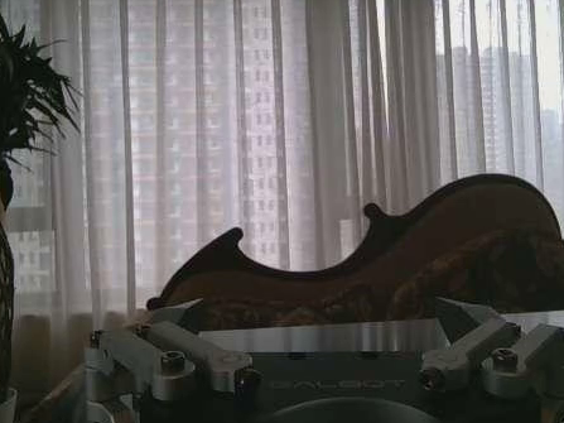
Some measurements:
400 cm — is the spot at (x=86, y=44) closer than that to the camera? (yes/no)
yes
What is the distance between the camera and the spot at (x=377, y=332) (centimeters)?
70.6 cm
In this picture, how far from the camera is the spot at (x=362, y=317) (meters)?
1.729 m
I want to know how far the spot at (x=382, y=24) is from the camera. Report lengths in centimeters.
259.5 cm
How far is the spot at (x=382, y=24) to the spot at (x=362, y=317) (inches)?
64.4 in
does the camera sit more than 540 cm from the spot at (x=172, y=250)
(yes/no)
no
